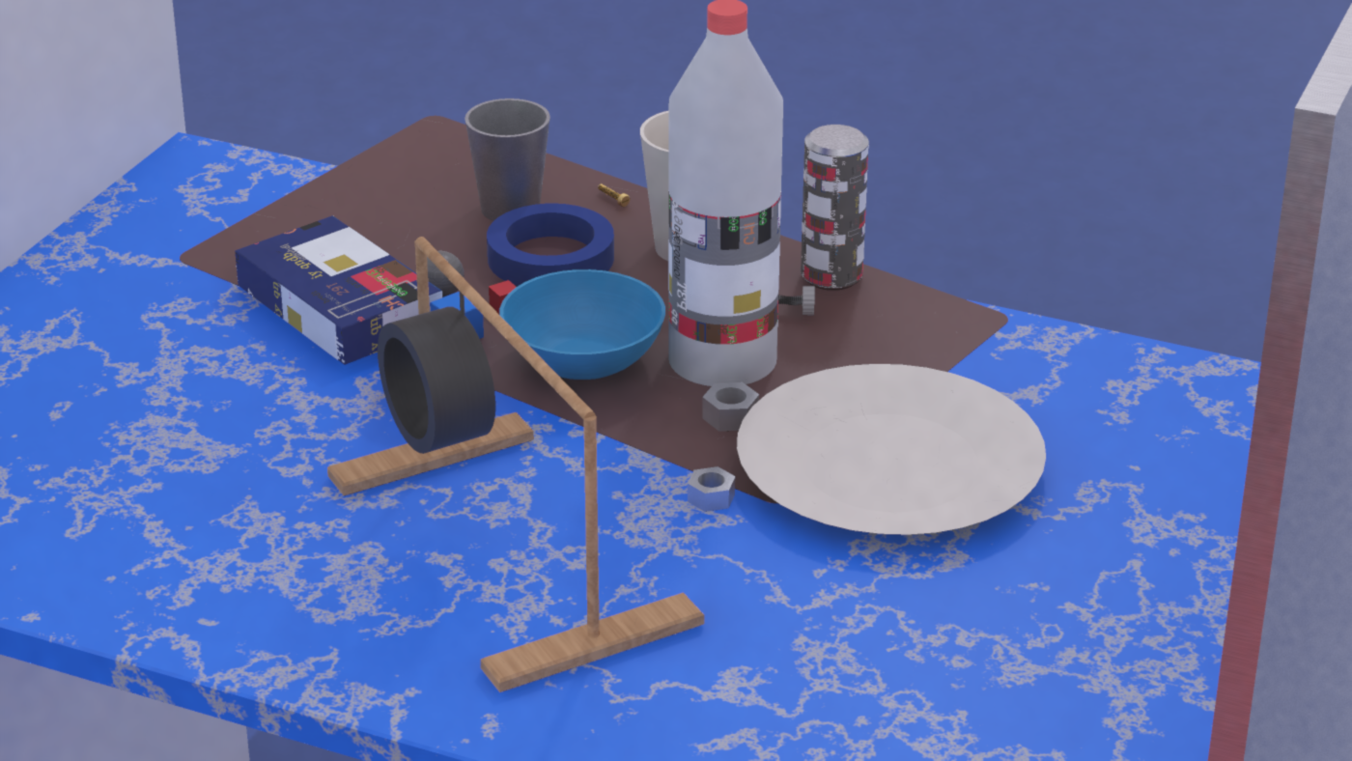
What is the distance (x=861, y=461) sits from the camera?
7.028ft

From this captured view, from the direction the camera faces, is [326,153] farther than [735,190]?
Yes

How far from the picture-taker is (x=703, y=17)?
4648 millimetres

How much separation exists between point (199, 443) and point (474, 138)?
1.356 ft

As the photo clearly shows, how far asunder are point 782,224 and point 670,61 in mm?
565

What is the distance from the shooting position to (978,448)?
2.155 metres

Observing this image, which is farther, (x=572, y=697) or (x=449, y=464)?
(x=449, y=464)

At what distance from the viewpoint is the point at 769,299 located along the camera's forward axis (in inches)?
87.29

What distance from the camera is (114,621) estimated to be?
6.484 feet

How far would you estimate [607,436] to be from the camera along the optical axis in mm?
2178

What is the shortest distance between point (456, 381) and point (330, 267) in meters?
0.385

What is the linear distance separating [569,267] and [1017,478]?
463 mm

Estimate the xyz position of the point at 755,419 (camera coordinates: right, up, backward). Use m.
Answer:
(0.062, -0.030, -2.166)

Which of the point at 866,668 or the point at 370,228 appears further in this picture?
the point at 370,228

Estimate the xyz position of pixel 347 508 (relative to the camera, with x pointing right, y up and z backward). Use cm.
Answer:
(-24.6, -9.6, -209.5)

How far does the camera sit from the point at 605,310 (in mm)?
2304

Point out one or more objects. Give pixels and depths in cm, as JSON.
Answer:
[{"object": "plate", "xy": [891, 449], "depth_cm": 215.6}, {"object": "can", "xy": [833, 207], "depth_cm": 232.2}]

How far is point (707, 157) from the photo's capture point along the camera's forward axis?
2132 mm
